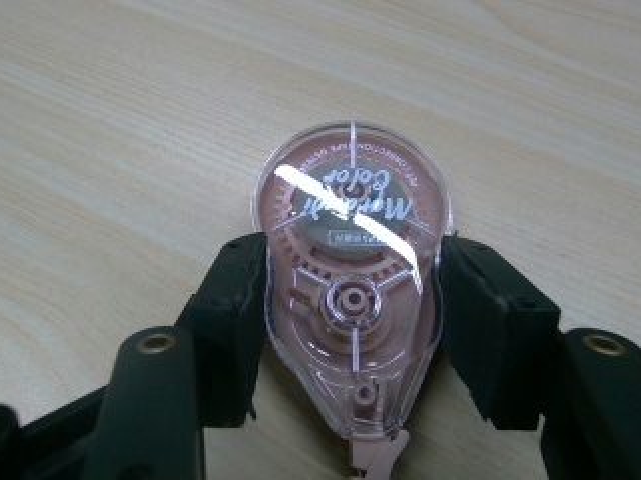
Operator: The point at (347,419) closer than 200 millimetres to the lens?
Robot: Yes.
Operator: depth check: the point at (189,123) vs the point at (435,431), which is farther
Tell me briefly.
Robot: Probably the point at (189,123).
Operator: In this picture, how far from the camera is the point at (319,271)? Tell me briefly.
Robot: Somewhere near 94 millimetres.
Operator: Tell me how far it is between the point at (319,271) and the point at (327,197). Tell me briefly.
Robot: About 18 millimetres, straight-line.
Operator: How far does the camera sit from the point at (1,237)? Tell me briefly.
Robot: 129 millimetres, roughly.
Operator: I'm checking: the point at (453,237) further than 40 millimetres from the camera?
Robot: Yes.
